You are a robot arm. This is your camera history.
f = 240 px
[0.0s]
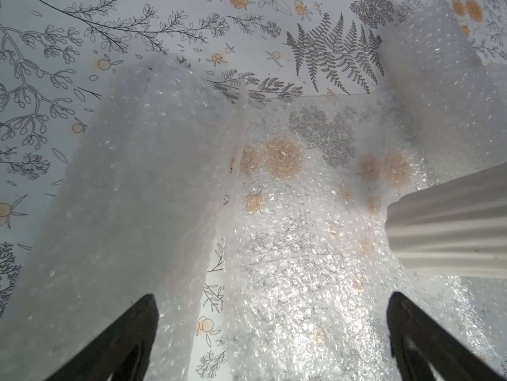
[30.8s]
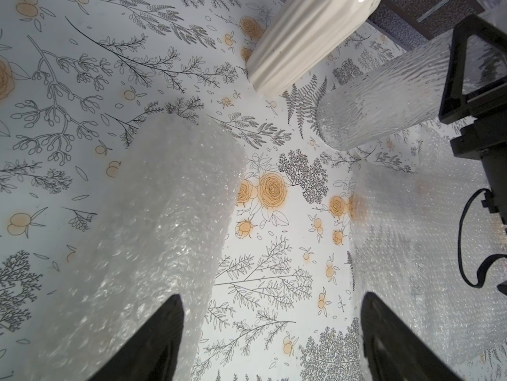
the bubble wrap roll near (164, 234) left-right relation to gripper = Left
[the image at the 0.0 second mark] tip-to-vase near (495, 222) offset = 4.8 in right; 0.3 in up; 1.5 in forward
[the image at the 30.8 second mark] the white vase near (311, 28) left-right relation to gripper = Right
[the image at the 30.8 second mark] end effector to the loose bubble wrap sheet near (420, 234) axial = 10.0 in
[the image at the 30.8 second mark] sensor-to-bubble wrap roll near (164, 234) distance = 5.8 in
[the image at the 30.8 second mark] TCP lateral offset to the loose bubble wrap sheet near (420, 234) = 10.3 in right
